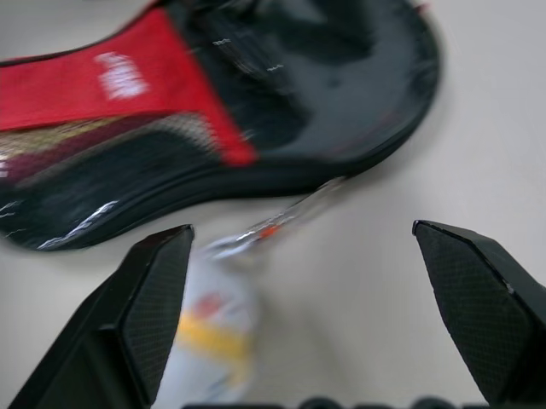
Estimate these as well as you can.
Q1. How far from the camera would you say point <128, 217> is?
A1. The camera is 16.1 centimetres from point <128, 217>.

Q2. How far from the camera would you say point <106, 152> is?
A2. The camera is 16.7 centimetres from point <106, 152>.

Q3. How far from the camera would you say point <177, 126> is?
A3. The camera is 17.4 centimetres from point <177, 126>.

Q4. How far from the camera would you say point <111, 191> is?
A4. The camera is 16.2 centimetres from point <111, 191>.

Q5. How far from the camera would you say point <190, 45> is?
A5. The camera is 19.7 centimetres from point <190, 45>.

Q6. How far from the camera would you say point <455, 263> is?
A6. The camera is 8.2 centimetres from point <455, 263>.

